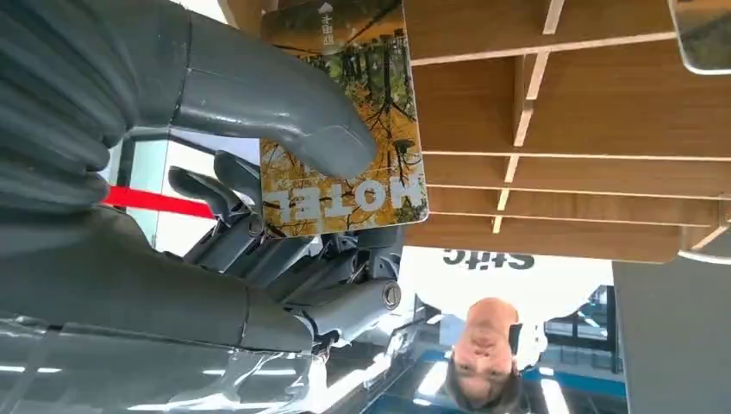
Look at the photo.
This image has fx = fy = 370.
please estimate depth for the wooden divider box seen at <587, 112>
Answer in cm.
16.5 cm
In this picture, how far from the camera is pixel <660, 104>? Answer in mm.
159 mm
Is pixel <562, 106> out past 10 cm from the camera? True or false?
true
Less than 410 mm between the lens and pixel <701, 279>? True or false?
true
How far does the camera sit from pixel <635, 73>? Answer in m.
0.164 m
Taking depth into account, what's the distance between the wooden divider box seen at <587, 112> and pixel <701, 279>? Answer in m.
0.169 m
